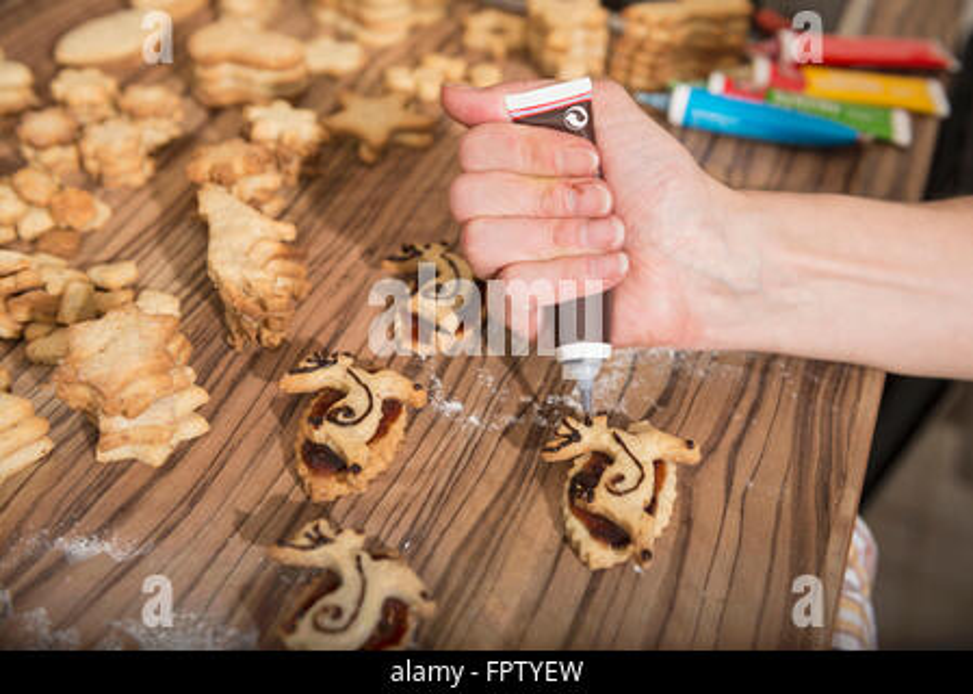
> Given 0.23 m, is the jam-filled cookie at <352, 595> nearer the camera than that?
nope
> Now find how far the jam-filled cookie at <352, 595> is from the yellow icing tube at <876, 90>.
0.436 m
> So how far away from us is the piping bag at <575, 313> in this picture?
0.439 m
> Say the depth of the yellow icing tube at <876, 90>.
0.623 m
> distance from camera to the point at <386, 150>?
0.574 m
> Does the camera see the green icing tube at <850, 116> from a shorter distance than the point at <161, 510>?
nope
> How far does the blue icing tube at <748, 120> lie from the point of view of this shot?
0.585 m
